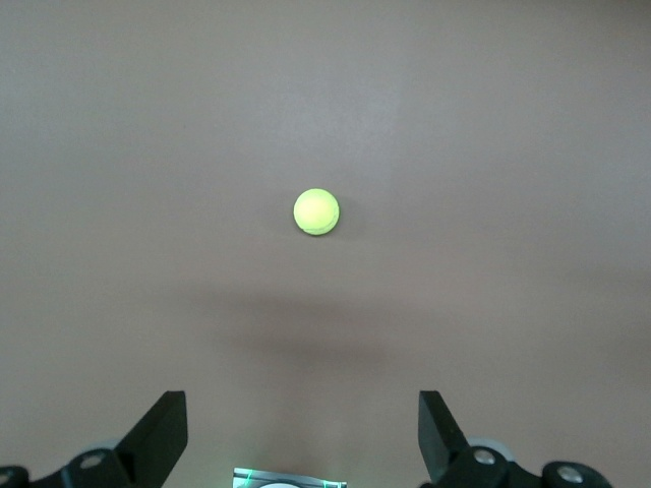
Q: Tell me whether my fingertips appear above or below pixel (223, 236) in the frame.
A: Below
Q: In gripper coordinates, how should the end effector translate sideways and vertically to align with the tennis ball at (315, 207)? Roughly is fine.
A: Left: 1 centimetre, up: 8 centimetres
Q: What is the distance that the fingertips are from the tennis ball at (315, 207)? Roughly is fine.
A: Approx. 41 centimetres
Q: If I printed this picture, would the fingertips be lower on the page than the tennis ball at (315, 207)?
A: Yes
